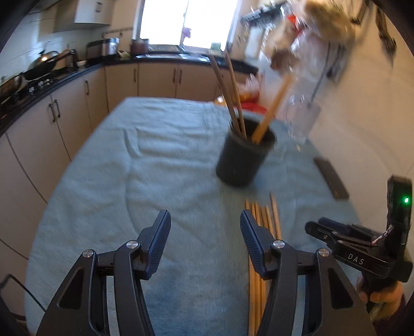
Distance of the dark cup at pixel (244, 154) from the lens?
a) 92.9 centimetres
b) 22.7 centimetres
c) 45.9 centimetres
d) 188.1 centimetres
b) 22.7 centimetres
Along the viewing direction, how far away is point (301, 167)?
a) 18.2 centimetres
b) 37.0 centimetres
b) 37.0 centimetres
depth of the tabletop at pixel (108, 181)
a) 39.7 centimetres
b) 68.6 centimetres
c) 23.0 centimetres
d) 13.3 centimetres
c) 23.0 centimetres
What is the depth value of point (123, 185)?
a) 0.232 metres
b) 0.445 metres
a) 0.232 metres
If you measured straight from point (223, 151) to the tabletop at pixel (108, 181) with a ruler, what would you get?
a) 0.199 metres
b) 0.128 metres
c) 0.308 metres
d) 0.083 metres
a) 0.199 metres
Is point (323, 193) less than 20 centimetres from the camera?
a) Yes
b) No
b) No
